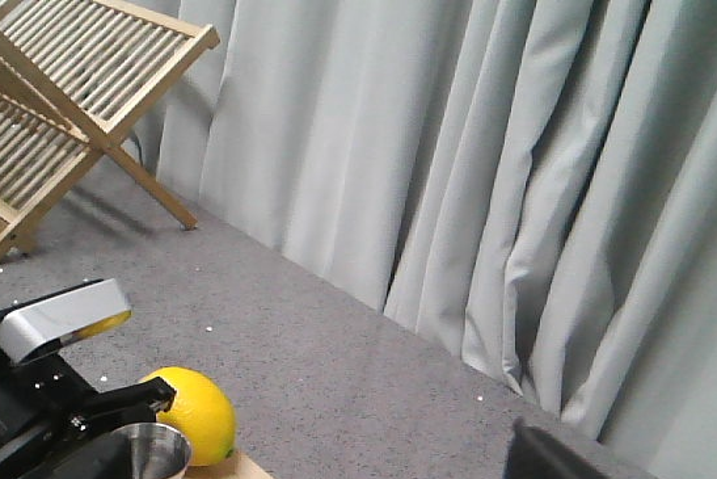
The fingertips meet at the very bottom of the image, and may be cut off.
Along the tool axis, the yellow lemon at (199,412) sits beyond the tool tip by 30.3 cm.
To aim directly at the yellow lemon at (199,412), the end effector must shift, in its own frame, down.
